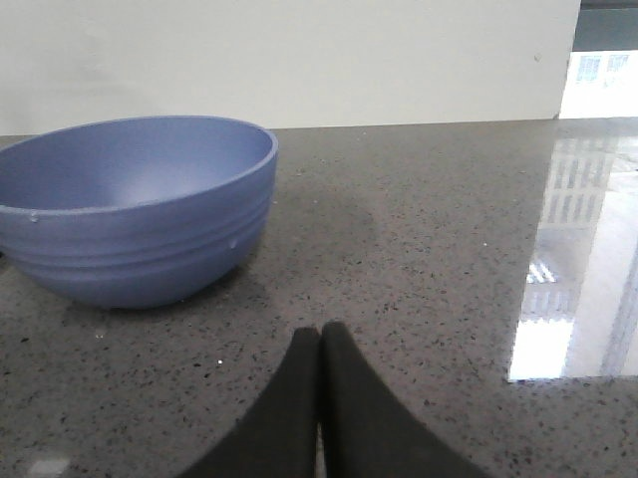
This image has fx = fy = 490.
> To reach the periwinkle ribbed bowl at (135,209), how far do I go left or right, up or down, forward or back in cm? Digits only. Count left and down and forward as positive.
[7.2, -1.2, 8.2]
